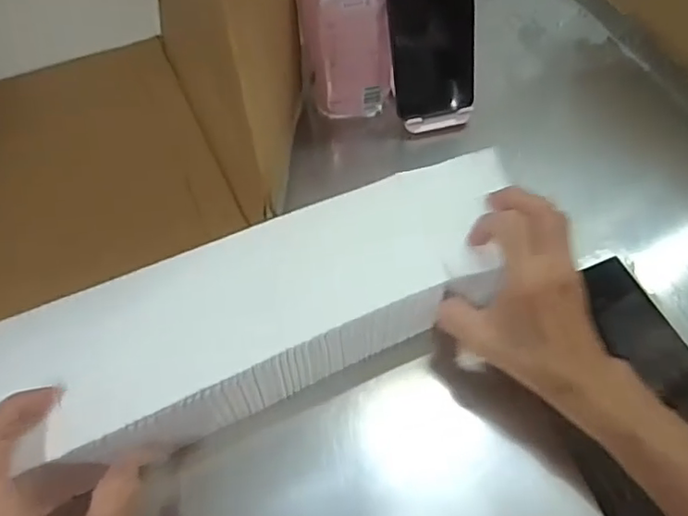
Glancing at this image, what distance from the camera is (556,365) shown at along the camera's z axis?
13.78 inches

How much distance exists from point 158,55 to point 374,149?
260 millimetres

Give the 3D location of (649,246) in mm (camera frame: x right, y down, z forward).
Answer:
(256, -10, 467)

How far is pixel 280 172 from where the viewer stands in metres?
0.503

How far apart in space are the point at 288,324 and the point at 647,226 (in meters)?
0.312

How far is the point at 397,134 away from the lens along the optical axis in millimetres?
573

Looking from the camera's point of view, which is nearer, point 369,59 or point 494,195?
point 494,195

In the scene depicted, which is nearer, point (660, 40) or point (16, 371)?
point (16, 371)

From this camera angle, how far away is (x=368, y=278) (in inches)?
15.76

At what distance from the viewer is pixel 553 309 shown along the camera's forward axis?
35.4cm

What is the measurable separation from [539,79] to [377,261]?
12.62 inches

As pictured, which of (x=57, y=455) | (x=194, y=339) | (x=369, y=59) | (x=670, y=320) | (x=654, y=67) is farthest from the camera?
(x=654, y=67)

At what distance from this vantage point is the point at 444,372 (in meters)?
0.435

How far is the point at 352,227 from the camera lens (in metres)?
0.420

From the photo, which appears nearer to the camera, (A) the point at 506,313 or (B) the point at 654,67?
(A) the point at 506,313

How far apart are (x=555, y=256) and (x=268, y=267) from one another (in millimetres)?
193

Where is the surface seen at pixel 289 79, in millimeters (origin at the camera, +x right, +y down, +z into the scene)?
(-46, -158, 506)

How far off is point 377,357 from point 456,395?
63 mm

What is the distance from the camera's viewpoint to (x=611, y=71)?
1.904 feet

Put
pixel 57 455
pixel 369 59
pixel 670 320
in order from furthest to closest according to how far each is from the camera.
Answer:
pixel 369 59 → pixel 670 320 → pixel 57 455

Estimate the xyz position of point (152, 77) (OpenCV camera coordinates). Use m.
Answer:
(-0.198, -0.191, 0.611)

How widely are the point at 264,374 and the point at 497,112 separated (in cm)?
35.3

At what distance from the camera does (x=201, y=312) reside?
402mm
